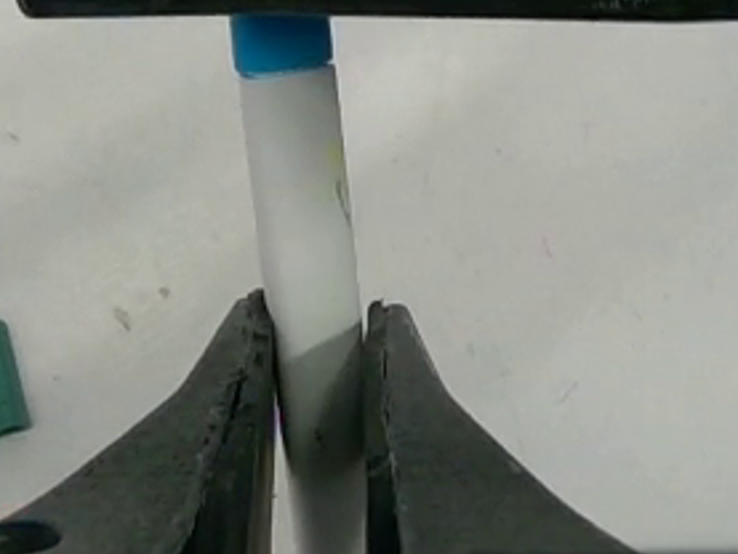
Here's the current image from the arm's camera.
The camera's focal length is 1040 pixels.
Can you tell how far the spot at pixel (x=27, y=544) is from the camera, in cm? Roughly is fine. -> 8 centimetres from the camera.
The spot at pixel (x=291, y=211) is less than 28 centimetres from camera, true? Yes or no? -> Yes
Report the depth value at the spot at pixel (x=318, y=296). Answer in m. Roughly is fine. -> 0.13 metres or so.
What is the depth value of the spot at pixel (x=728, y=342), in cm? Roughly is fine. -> I'd estimate 40 centimetres.
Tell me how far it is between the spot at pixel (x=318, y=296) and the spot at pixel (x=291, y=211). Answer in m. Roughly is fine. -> Approximately 0.01 metres.
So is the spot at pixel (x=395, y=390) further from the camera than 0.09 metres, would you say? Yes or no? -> Yes
